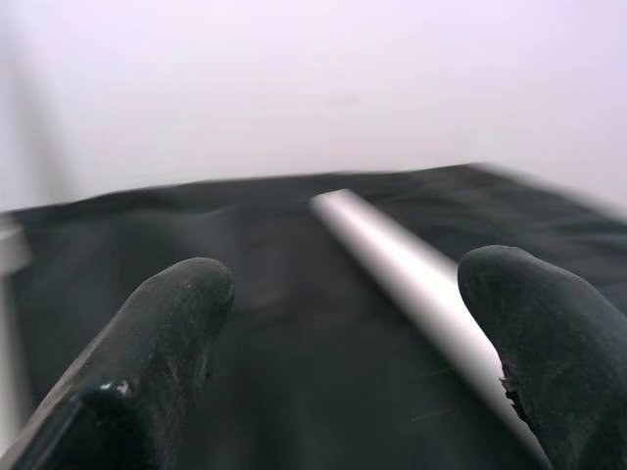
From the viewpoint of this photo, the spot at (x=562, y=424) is 6.3 centimetres away.
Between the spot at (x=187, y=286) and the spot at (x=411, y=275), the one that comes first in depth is the spot at (x=187, y=286).
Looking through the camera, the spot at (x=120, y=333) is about 6.4 centimetres away.
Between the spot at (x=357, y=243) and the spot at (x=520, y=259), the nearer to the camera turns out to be the spot at (x=520, y=259).
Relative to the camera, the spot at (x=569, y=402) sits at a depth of 6.2 centimetres.
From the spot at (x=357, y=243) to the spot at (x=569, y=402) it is 24.3 centimetres.
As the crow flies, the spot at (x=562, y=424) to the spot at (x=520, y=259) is 3.2 centimetres.
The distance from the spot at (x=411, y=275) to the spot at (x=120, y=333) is 20.5 centimetres.
